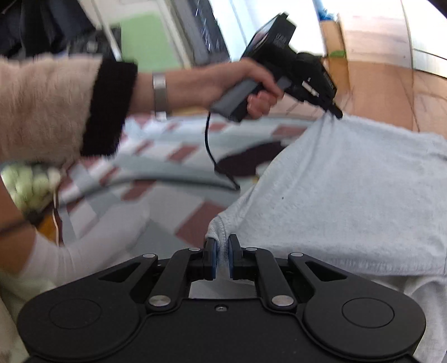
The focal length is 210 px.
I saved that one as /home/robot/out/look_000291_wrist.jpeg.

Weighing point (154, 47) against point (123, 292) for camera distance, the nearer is point (123, 292).
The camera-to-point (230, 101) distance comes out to 21.6 centimeters.
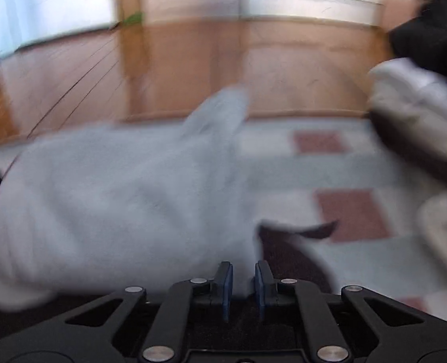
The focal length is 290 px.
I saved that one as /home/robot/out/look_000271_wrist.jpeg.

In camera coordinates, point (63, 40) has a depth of 128.8 centimeters.
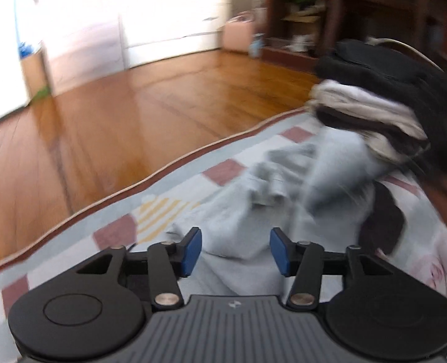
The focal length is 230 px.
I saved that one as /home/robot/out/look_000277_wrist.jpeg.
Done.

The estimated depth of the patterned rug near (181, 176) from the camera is 40.4 centimeters.
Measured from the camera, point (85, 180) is 41.8 centimeters away.
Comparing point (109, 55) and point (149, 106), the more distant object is point (109, 55).
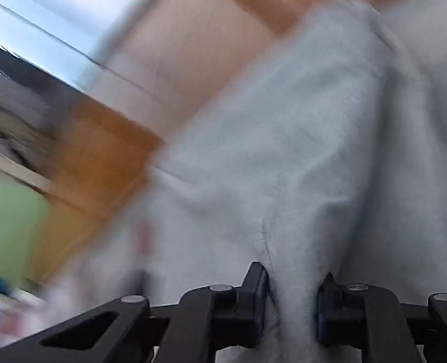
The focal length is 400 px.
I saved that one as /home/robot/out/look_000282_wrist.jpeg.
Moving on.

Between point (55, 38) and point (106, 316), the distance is 190.2 centimeters.
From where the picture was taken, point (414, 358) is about 6.0 centimeters away.
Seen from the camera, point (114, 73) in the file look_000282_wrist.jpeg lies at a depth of 123.3 centimeters.
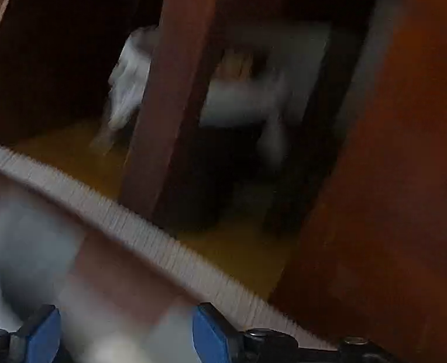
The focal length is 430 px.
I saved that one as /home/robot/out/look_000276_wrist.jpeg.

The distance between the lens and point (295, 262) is 32.2 centimeters.
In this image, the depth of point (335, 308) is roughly 31.6 centimeters.
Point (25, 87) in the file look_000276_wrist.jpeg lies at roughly 62.2 centimeters from the camera.
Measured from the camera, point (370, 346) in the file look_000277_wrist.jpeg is 4.0 centimeters away.
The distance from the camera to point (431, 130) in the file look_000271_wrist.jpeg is 20.5 centimeters.
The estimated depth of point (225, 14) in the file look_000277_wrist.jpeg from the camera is 126.1 centimeters.
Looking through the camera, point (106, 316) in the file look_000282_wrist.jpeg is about 8.7 centimeters away.
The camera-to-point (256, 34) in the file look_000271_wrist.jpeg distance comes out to 102.3 centimeters.
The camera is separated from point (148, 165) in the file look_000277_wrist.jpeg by 45.2 centimeters.
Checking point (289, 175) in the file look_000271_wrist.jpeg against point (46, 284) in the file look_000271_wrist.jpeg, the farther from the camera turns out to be point (289, 175) in the file look_000271_wrist.jpeg.
